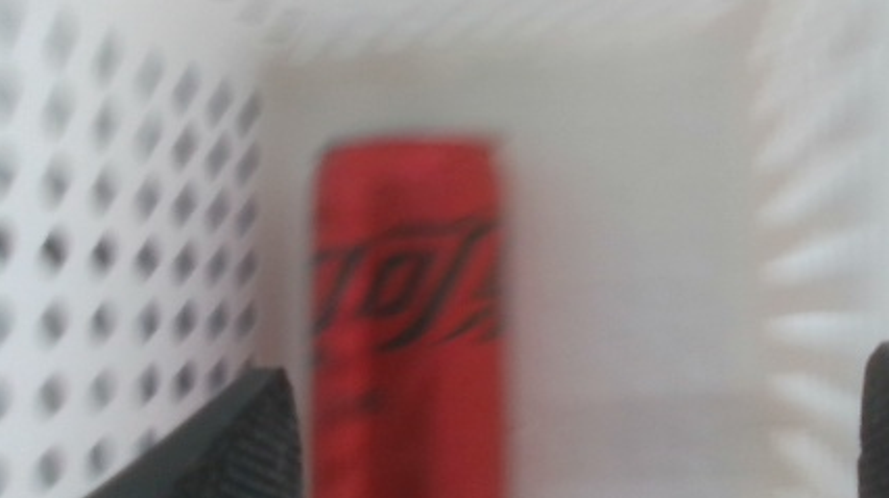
Operator: How far do I shift left or right to line up with the red soda can in centimeters? Roughly is fine.
Robot: Left: 4 cm.
